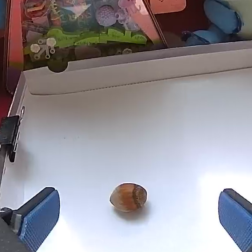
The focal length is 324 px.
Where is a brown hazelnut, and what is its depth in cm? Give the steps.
Pixel: (128, 196)
Endpoints: (109, 197), (147, 197)
Span in pixels = 147 - 109 = 38 px
Physical span: about 2.4 cm
Distance from the camera = focal length * physical span / span in pixels = 324 * 2.4 / 38 = 20.5 cm
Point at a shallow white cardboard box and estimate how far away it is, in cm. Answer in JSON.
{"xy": [164, 67], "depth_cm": 31.9}
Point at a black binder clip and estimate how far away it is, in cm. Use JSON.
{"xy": [8, 134], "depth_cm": 22.5}
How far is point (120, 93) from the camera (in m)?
0.31
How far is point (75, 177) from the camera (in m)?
0.23
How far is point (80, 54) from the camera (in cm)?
31.9
